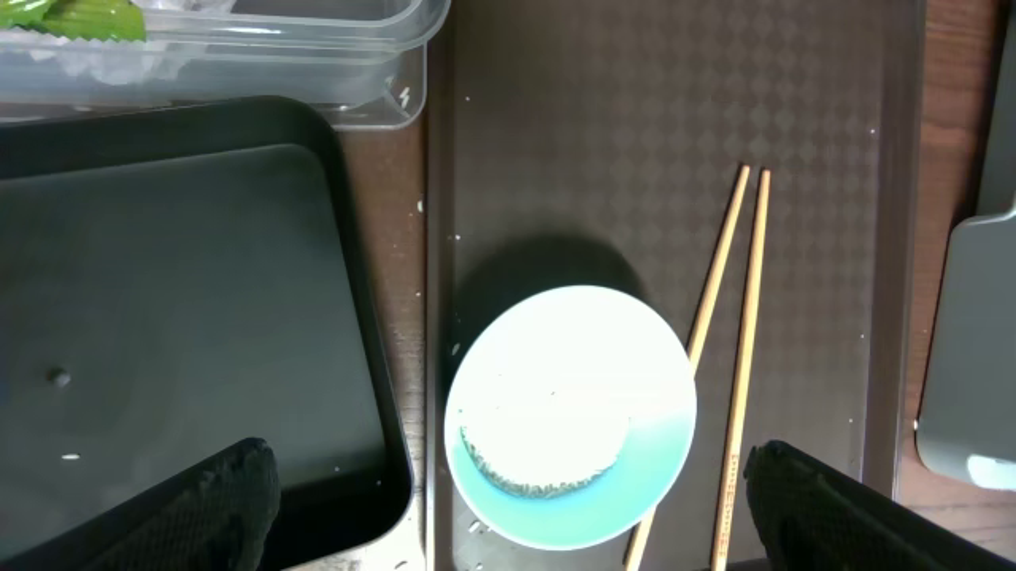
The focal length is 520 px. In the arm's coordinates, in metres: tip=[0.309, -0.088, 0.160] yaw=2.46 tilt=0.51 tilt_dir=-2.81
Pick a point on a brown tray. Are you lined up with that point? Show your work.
Brown tray: pixel (608, 100)
Where the gripper would land: (413, 344)
Gap right in the image ≈ 0.102 m
Gap up in the image ≈ 0.129 m
Image right, in the arm's axes = (cos(yaw), sin(yaw)) = (cos(2.46), sin(2.46)) = (-0.777, 0.630)
Image up, in the arm's axes = (-sin(yaw), cos(yaw)) = (-0.630, -0.777)
Move = gap right * image right + gap up * image up = 0.102 * (-0.777, 0.630) + 0.129 * (-0.630, -0.777) = (-0.161, -0.036) m
Goal = tip + move = (0.309, -0.088) + (-0.161, -0.036) = (0.148, -0.124) m
Length of the move = sqrt((-0.161)^2 + (-0.036)^2) = 0.165 m
Lined up (within 0.02 m)? 0.165 >= 0.02, so no
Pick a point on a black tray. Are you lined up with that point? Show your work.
Black tray: pixel (184, 286)
Where the gripper would land: (413, 344)
Gap right in the image ≈ -0.101 m
Gap up in the image ≈ 0.029 m
Image right, in the arm's axes = (cos(yaw), sin(yaw)) = (cos(2.46), sin(2.46)) = (-0.777, 0.630)
Image up, in the arm's axes = (-sin(yaw), cos(yaw)) = (-0.630, -0.777)
Move = gap right * image right + gap up * image up = -0.101 * (-0.777, 0.630) + 0.029 * (-0.630, -0.777) = (0.060, -0.086) m
Goal = tip + move = (0.309, -0.088) + (0.060, -0.086) = (0.369, -0.174) m
Length of the move = sqrt(0.060^2 + (-0.086)^2) = 0.105 m
Lined up (within 0.02 m)? 0.105 >= 0.02, so no
